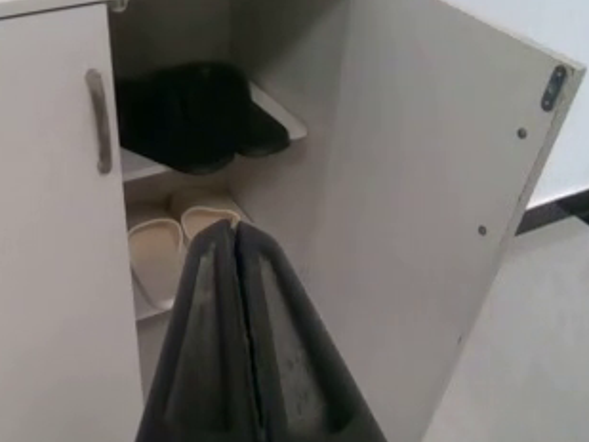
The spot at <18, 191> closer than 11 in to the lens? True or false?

false

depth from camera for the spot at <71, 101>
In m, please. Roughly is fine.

around 0.46 m

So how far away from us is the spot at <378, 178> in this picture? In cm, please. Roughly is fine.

around 63 cm

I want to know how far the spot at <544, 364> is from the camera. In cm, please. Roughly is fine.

around 130 cm

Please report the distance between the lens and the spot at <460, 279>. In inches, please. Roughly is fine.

around 22 in

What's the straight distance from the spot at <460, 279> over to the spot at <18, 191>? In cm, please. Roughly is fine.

around 38 cm

